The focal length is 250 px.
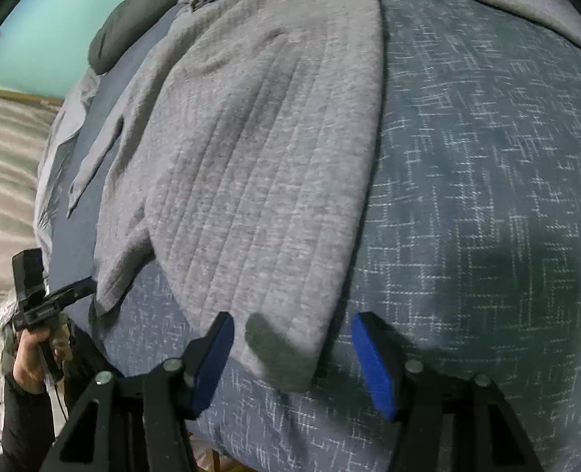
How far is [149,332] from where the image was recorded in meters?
0.211

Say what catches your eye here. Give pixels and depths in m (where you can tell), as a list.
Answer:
- turquoise wall (44, 31)
- dark pillow (125, 39)
- bedspread (495, 180): 0.089 m
- sweater (261, 171): 0.154 m

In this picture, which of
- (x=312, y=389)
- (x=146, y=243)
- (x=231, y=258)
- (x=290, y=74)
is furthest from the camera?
(x=146, y=243)

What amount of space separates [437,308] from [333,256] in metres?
0.057

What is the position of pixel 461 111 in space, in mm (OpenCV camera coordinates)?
(95, -72, 101)

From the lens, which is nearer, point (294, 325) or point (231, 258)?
point (294, 325)

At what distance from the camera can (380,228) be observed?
116 mm

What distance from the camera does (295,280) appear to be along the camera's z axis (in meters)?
0.126

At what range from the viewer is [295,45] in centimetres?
17.3

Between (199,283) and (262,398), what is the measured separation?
85 mm

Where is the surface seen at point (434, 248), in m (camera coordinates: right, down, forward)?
(0.067, 0.005, 0.101)

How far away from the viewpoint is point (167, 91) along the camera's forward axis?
287 mm

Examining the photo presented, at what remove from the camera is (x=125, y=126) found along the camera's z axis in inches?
12.84

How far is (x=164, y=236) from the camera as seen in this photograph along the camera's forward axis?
16.4cm

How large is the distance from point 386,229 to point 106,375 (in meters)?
0.137

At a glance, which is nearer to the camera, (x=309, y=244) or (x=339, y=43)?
(x=309, y=244)

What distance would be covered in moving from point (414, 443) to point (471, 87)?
0.172 metres

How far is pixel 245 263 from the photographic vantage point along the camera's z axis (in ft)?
0.463
